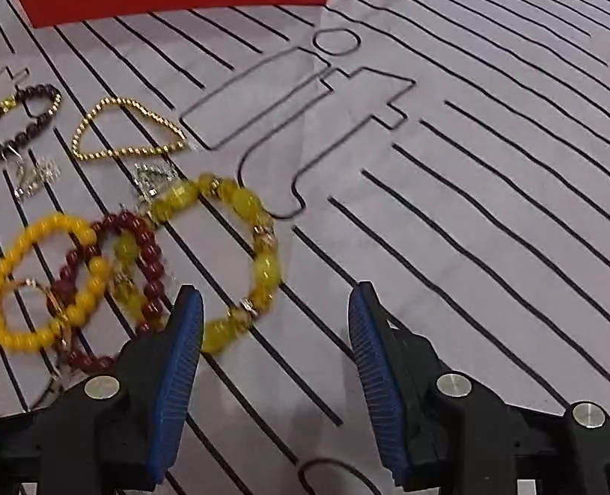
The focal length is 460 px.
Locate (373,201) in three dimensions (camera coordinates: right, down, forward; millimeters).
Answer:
(27, -18, 180)

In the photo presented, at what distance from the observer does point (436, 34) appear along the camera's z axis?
22.3 centimetres

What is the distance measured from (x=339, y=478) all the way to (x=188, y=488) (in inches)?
1.91

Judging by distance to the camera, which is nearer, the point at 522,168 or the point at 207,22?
the point at 522,168

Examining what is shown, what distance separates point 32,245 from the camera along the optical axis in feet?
0.609

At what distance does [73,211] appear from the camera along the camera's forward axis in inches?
7.57

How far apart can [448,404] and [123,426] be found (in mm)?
56

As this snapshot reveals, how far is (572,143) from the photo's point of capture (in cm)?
18.0

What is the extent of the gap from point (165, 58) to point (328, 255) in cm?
15.0

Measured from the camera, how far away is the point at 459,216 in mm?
172

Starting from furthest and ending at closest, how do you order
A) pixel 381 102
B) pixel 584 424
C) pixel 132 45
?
pixel 132 45 → pixel 381 102 → pixel 584 424

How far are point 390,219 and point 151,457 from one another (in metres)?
0.131

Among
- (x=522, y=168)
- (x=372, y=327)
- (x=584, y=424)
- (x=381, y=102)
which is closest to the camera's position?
(x=584, y=424)

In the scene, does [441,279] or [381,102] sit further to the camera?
[381,102]

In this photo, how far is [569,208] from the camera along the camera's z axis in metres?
0.166

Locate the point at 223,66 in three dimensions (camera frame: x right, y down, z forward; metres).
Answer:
(-0.042, -0.094, 0.226)

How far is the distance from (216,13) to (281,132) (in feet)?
0.372

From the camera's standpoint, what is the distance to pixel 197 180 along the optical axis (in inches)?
7.55

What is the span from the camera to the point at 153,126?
0.210 metres

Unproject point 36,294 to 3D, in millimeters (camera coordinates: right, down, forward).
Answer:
(-114, 24, 175)

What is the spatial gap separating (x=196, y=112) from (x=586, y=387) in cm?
20.4

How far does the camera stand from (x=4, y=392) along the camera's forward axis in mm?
154
